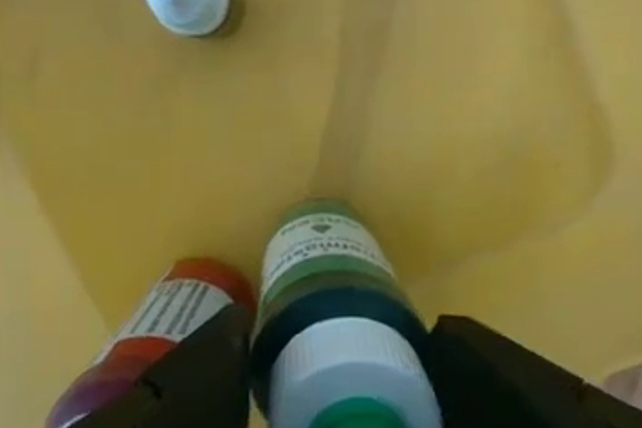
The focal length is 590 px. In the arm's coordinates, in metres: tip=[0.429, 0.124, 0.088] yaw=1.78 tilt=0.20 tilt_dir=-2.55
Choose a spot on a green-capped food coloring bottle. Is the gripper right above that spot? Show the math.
Green-capped food coloring bottle: at (338, 344)
Going straight down, the gripper lands at: (349, 333)
Error right in the image ≈ -0.002 m
Error up in the image ≈ 0.006 m
Image right, in the arm's axes = (cos(yaw), sin(yaw)) = (cos(1.78), sin(1.78)) = (-0.208, 0.978)
Image up, in the arm's axes = (-sin(yaw), cos(yaw)) = (-0.978, -0.208)
Move = error right * image right + error up * image up = -0.002 * (-0.208, 0.978) + 0.006 * (-0.978, -0.208) = (-0.005, -0.003) m
New position = tip + move = (0.429, 0.124) + (-0.005, -0.003) = (0.424, 0.121) m
Length of the move = sqrt((-0.005)^2 + (-0.003)^2) = 0.006 m
Lined up (within 0.02 m)? 0.006 < 0.02, so yes
